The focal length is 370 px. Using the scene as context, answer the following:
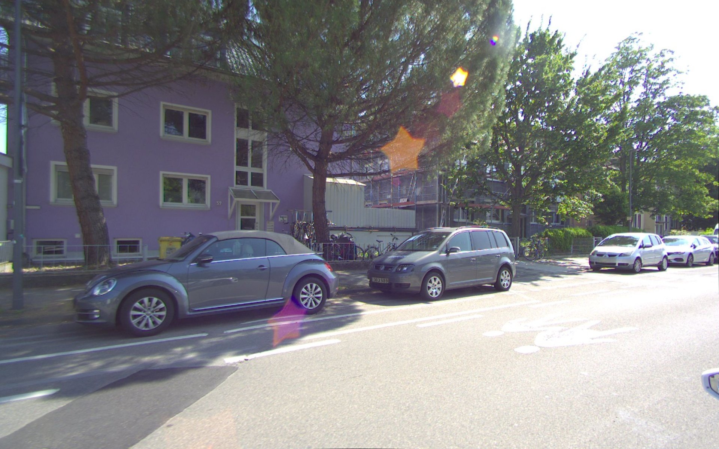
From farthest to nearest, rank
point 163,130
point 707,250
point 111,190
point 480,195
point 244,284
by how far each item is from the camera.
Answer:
point 480,195, point 707,250, point 163,130, point 111,190, point 244,284

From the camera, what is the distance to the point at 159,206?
14.9 metres

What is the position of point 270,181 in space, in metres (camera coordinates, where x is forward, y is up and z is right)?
(17.42, 2.07, -4.31)

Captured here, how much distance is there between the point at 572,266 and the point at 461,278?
9154 millimetres

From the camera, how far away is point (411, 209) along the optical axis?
2048cm

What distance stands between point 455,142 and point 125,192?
1247 cm

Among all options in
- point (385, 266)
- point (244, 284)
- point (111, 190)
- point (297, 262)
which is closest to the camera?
point (244, 284)

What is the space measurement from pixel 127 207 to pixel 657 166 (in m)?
36.2

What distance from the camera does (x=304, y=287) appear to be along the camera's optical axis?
654 centimetres

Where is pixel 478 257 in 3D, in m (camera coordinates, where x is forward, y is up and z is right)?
(9.17, -0.72, 2.88)

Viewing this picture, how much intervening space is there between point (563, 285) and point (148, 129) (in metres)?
15.5

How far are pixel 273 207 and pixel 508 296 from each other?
11895 millimetres

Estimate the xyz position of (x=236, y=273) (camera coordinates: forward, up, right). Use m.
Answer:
(5.90, -0.71, -2.01)

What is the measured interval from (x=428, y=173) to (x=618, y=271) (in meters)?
7.52

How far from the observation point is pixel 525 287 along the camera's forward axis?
9.49m

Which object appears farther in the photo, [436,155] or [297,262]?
[436,155]

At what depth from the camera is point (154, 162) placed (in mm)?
14722

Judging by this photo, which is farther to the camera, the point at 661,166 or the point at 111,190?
the point at 661,166

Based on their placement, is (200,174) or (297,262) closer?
(297,262)

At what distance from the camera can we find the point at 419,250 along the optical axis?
826cm

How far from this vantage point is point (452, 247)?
860 centimetres

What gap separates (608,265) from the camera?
49.3 feet

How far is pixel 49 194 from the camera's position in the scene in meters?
13.0
